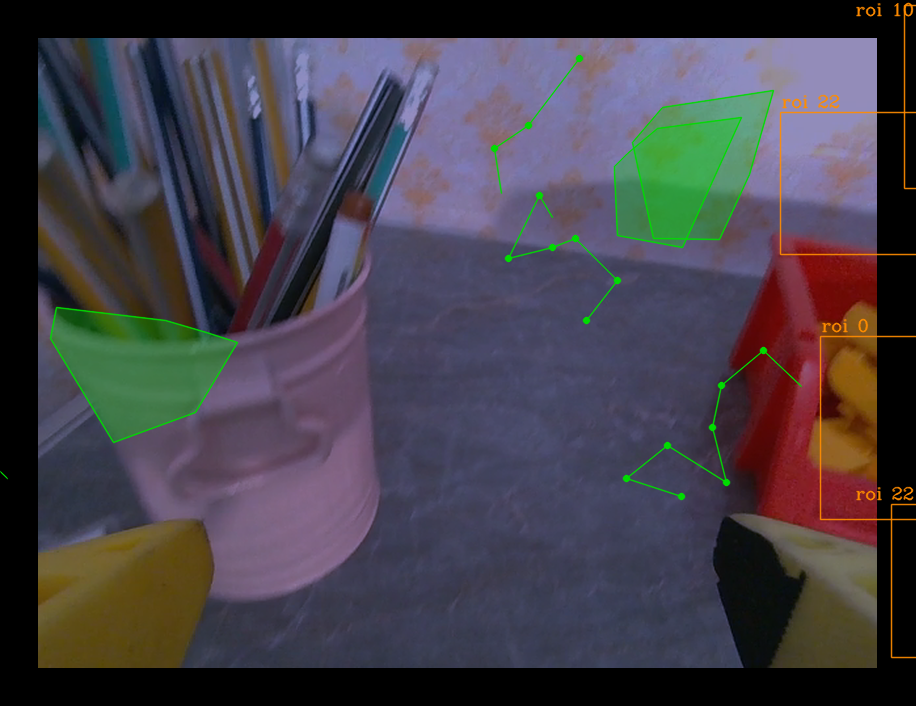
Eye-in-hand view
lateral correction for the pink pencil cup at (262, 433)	left
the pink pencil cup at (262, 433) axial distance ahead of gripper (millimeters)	55
